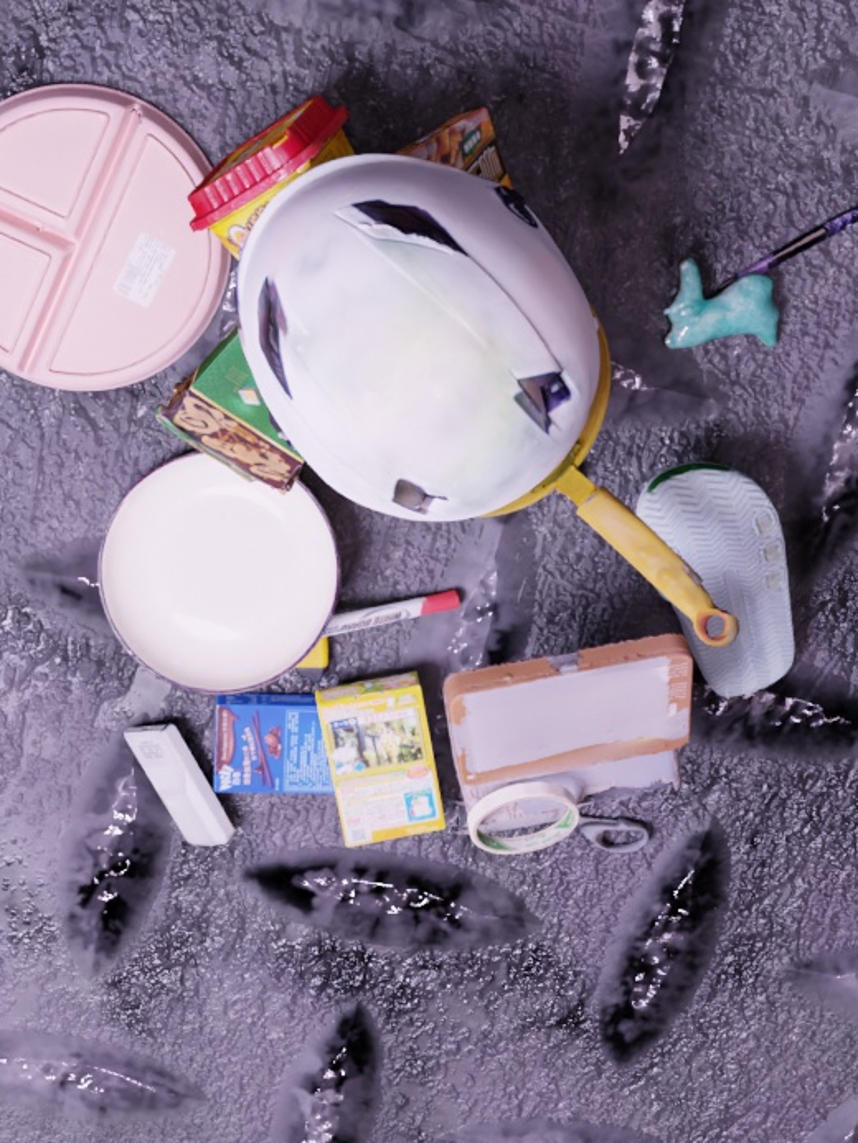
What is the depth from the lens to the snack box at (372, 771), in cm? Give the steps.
Edge pixels: (364, 679), (396, 839)
Actual size across the view ≈ 13.6 cm
Apparent size = sqrt((396 - 364)^2 + (839 - 679)^2) = 163 px
Focal length ≈ 1510 px
Distance from the camera = focal length * actual size / apparent size = 1510 * 13.6 / 163 = 126.0 cm
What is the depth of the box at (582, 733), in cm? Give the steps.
Edge pixels: (449, 742), (691, 706)
Actual size across the view ≈ 19.0 cm
Apparent size = sqrt((691 - 449)^2 + (742 - 706)^2) = 245 px
Distance from the camera = focal length * actual size / apparent size = 1510 * 19.0 / 245 = 117.1 cm
